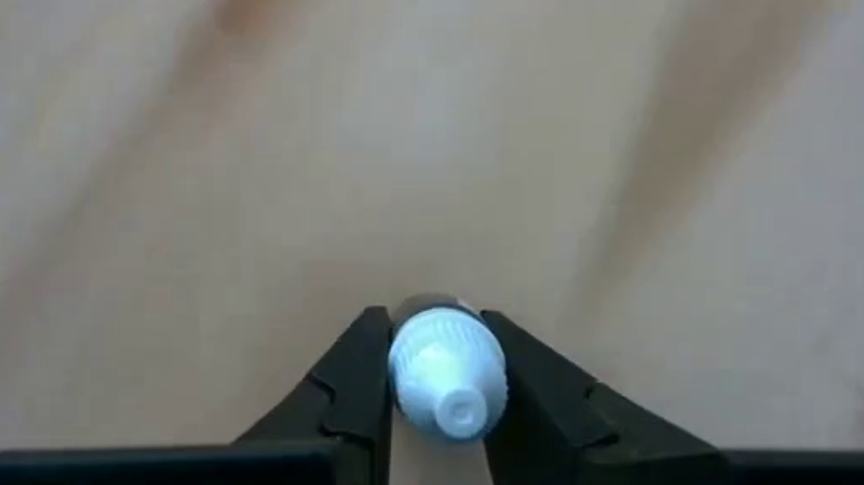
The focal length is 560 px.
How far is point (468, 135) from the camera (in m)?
0.118
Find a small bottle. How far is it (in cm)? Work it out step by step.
Location: (446, 359)
Endpoints: (390, 368), (504, 368)
Size in the image = 504 - 390 = 114 px
Real size: about 1.7 cm
Depth = focal length * real size / size in the image = 560 * 1.7 / 114 = 8.4 cm
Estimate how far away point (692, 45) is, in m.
0.127
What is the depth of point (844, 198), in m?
0.130
